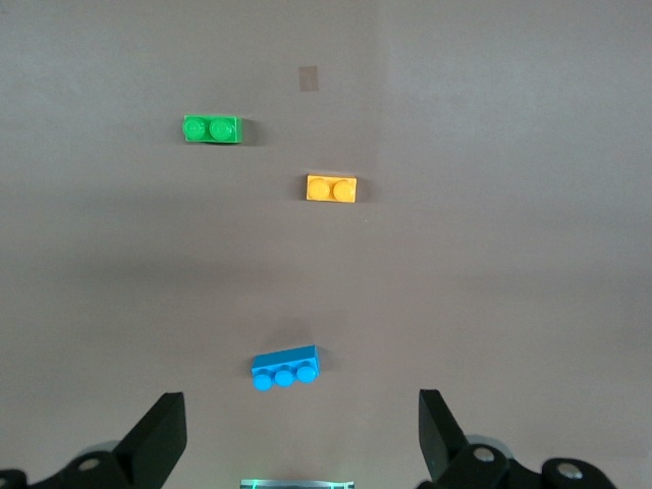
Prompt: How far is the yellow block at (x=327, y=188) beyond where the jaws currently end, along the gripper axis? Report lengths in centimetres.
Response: approx. 35.1cm

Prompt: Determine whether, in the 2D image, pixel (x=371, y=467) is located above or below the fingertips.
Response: below

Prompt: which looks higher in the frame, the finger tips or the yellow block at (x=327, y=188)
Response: the yellow block at (x=327, y=188)

